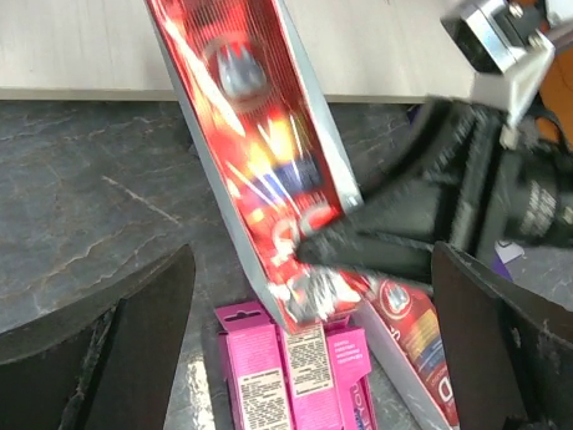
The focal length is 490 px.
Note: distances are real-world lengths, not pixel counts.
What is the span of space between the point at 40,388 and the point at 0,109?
33.6 centimetres

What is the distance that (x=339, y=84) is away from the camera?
0.409 meters

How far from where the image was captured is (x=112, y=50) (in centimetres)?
32.6

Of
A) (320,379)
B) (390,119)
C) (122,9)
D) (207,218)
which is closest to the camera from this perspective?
(122,9)

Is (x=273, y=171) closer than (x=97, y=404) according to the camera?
No

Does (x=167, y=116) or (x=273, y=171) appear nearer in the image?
(x=273, y=171)

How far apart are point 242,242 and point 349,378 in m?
0.174

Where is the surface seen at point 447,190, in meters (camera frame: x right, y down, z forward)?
(0.085, -0.013, 0.253)

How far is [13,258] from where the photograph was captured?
1.083 ft

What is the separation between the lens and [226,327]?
0.355m

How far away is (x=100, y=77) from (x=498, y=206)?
0.255 m

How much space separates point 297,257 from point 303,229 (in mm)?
15

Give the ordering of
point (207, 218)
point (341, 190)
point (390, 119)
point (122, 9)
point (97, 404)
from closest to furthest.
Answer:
point (97, 404), point (341, 190), point (122, 9), point (207, 218), point (390, 119)

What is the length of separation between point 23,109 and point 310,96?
9.05 inches

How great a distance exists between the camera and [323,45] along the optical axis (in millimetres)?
411

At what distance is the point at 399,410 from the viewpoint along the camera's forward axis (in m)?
0.433

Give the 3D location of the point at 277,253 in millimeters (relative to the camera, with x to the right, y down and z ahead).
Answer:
(-5, 21, 269)

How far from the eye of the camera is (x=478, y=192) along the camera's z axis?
0.801 feet

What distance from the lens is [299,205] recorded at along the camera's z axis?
0.264 metres

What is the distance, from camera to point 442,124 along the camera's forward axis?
0.278m

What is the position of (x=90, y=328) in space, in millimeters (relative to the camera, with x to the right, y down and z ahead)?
(-35, 20, 89)

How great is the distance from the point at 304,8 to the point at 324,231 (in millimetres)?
238

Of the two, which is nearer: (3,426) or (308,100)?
(3,426)
